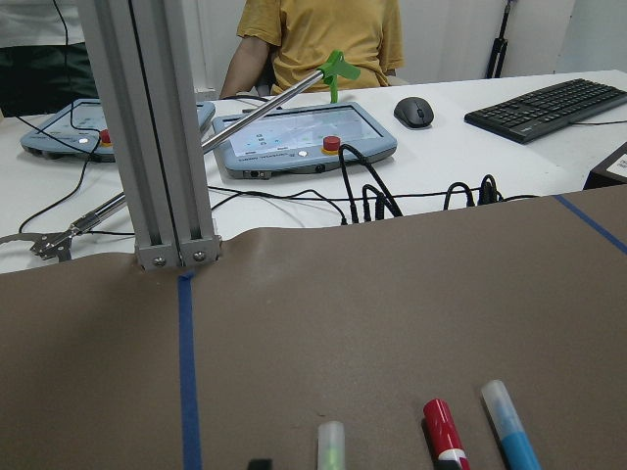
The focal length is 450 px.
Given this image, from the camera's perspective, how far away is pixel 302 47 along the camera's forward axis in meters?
1.415

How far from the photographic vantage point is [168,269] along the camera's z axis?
1.267 ft

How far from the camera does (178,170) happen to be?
1.132 feet

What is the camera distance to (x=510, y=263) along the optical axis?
40.6 centimetres

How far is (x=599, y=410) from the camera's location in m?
0.287

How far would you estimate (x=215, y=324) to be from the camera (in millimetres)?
342

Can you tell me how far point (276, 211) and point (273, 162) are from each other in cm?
10.5

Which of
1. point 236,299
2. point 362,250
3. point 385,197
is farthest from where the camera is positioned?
point 385,197

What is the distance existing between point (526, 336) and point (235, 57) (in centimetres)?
134.1

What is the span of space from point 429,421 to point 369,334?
3.15 inches

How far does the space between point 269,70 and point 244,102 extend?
53.9cm

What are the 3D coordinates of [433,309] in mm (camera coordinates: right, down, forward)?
(95, 61, 358)

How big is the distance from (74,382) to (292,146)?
55.1 centimetres

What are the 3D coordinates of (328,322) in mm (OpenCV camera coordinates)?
(11, 68, 346)

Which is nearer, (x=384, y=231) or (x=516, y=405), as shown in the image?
(x=516, y=405)

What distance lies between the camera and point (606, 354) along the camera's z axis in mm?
323

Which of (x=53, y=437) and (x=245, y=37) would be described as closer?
(x=53, y=437)

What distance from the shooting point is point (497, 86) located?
114.2 centimetres

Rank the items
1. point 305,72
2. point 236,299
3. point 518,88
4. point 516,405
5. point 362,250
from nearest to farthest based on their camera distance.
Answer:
point 516,405, point 236,299, point 362,250, point 518,88, point 305,72

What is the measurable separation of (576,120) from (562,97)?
0.107 metres

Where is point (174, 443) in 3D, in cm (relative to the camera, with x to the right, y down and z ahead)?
(-8.2, 12.4, 26.6)

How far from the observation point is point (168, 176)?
1.134ft

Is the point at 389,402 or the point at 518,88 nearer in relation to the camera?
the point at 389,402
